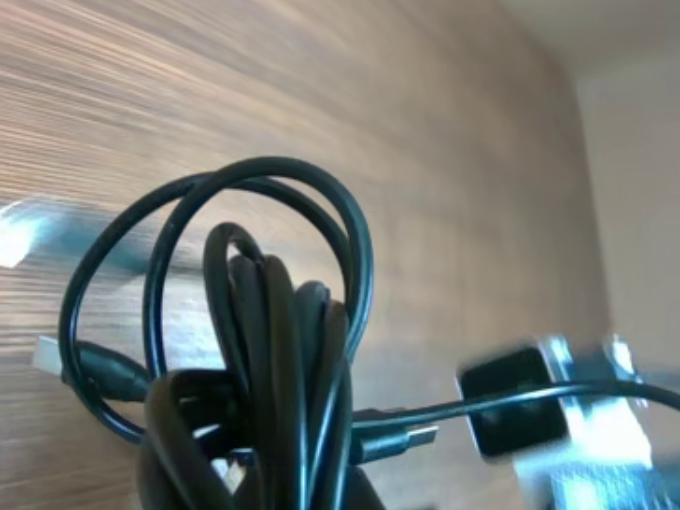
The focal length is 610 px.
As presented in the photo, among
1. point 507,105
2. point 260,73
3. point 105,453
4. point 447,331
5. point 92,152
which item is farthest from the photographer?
point 507,105

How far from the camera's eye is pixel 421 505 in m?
0.407

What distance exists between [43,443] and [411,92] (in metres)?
0.390

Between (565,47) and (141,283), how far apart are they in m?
0.748

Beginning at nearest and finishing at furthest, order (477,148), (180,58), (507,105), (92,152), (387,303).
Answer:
1. (92,152)
2. (180,58)
3. (387,303)
4. (477,148)
5. (507,105)

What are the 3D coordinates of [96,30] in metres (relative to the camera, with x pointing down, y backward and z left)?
(-0.100, -0.268, 0.109)

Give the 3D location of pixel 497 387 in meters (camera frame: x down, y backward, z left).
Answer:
(0.053, -0.240, -0.062)

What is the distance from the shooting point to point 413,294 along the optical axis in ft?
1.476

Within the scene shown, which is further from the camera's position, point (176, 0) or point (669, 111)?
point (669, 111)

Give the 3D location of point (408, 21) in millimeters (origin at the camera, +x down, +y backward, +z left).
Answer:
(-195, -520, -56)

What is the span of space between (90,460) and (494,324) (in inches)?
15.83

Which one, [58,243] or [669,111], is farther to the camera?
[669,111]

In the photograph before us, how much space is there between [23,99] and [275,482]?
0.214 meters

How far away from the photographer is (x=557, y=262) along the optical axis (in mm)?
723

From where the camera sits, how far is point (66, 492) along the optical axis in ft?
0.717

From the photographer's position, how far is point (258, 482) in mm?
82

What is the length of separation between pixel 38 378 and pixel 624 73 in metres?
0.911

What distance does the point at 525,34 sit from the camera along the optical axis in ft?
2.549

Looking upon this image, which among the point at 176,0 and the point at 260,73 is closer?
the point at 176,0

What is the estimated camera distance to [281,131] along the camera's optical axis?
14.16 inches

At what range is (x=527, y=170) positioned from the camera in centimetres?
69.8

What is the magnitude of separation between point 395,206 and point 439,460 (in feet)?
0.617

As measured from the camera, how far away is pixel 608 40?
83.2cm
